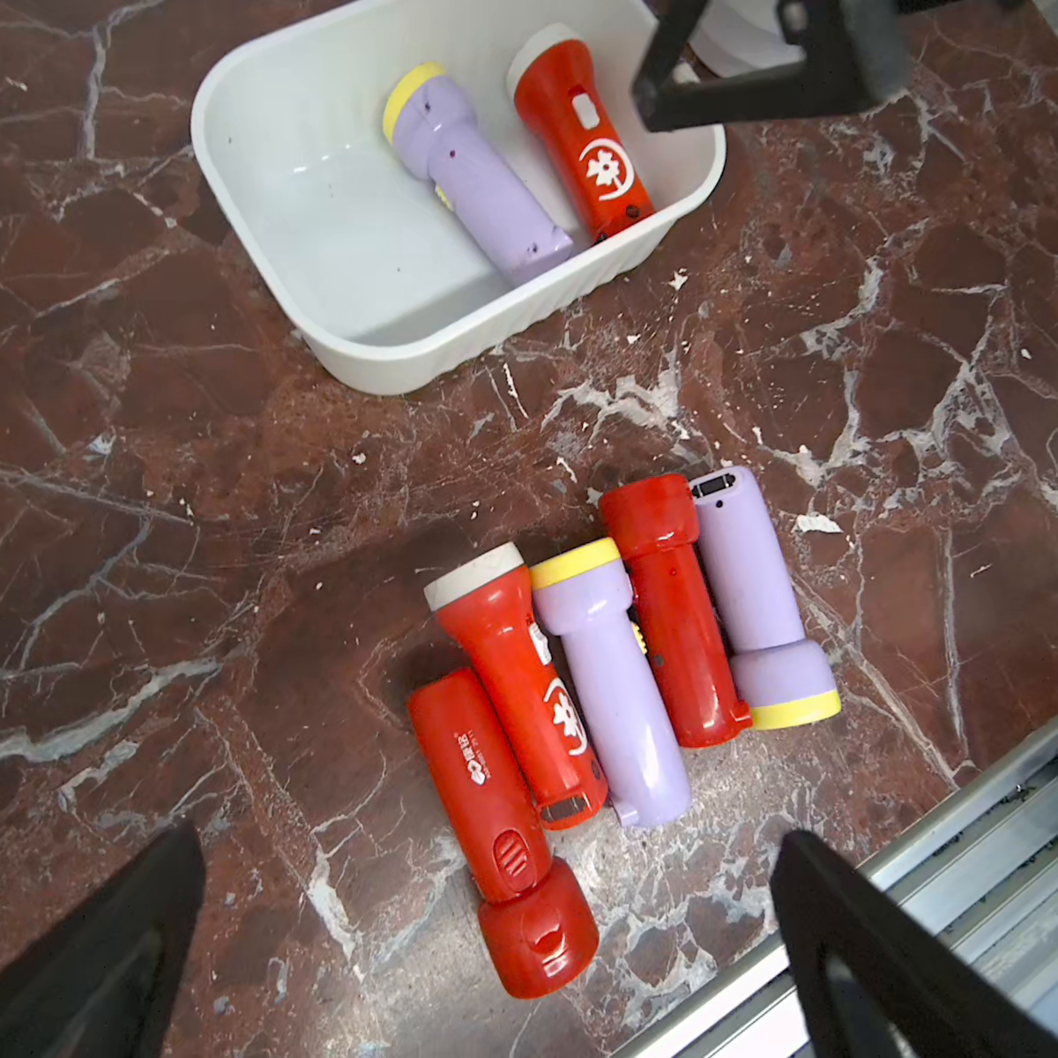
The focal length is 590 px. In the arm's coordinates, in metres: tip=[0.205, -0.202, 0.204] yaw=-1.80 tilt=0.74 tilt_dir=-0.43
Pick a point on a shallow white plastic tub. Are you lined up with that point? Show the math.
Shallow white plastic tub: at (385, 284)
Spot straight below the gripper: (412, 748)
Offset right in the picture ≈ -0.021 m
Offset up in the picture ≈ 0.229 m
Picture right, in the arm's axes = (cos(yaw), sin(yaw)) = (cos(-1.80), sin(-1.80)) = (-0.227, -0.974)
Picture up, in the arm's axes = (-sin(yaw), cos(yaw)) = (0.974, -0.227)
Move = offset right * picture right + offset up * picture up = -0.021 * (-0.227, -0.974) + 0.229 * (0.974, -0.227) = (0.228, -0.032) m
Target = tip + move = (0.205, -0.202) + (0.228, -0.032) = (0.433, -0.234) m
Length of the move = sqrt(0.228^2 + (-0.032)^2) = 0.230 m
Lined up (within 0.02 m)? 0.230 >= 0.02, so no
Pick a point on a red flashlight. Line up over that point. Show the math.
Red flashlight: at (650, 516)
Spot straight below the gripper: (412, 748)
Offset right in the picture ≈ 0.108 m
Offset up in the picture ≈ 0.100 m
Picture right, in the arm's axes = (cos(yaw), sin(yaw)) = (cos(-1.80), sin(-1.80)) = (-0.227, -0.974)
Picture up, in the arm's axes = (-sin(yaw), cos(yaw)) = (0.974, -0.227)
Move = offset right * picture right + offset up * picture up = 0.108 * (-0.227, -0.974) + 0.100 * (0.974, -0.227) = (0.073, -0.128) m
Target = tip + move = (0.205, -0.202) + (0.073, -0.128) = (0.278, -0.330) m
Length of the move = sqrt(0.073^2 + (-0.128)^2) = 0.147 m
Already lined up (within 0.02 m)? 0.147 >= 0.02, so no
